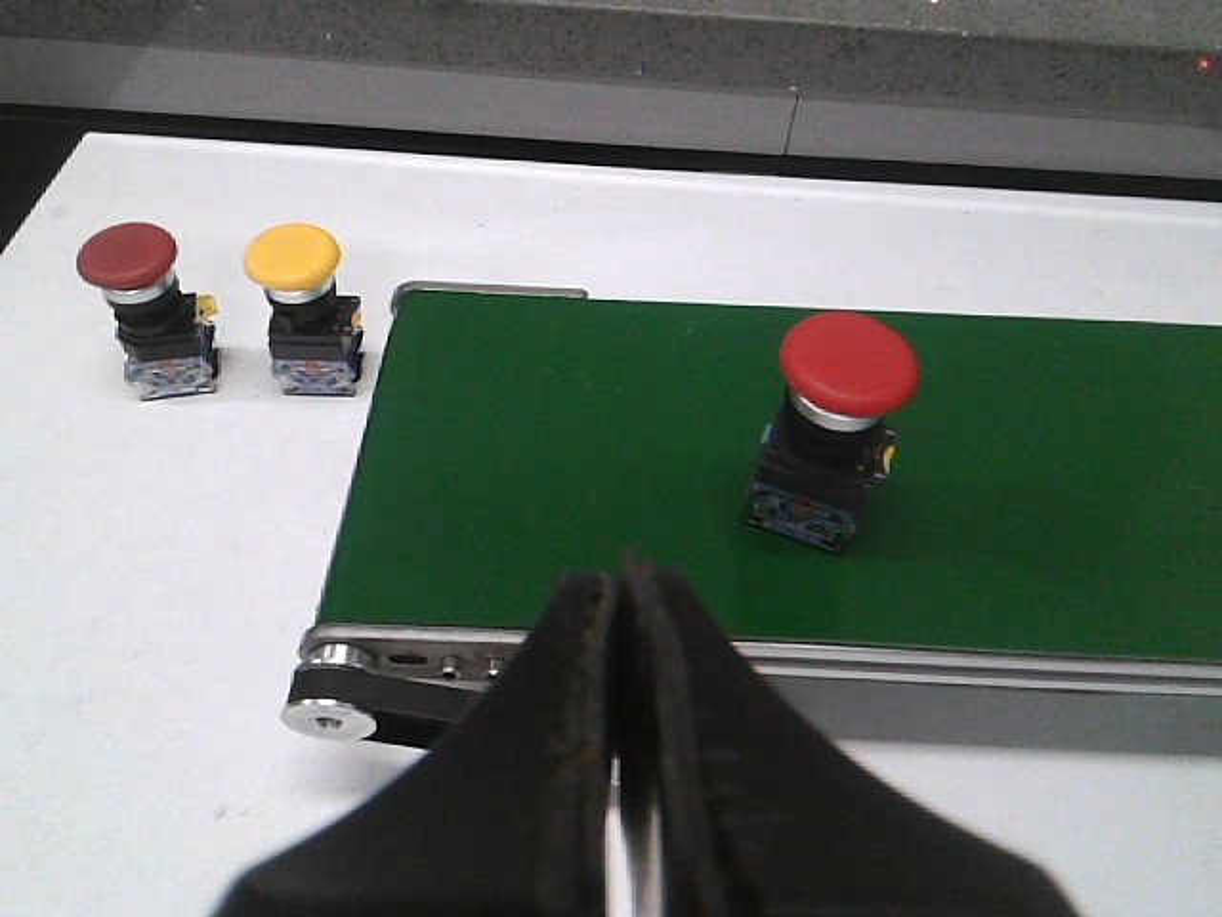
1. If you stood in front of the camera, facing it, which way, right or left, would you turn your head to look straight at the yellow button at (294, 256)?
right
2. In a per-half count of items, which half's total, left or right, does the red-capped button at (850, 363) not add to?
left
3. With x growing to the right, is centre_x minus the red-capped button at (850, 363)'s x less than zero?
yes
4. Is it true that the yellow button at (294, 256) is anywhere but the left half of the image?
no
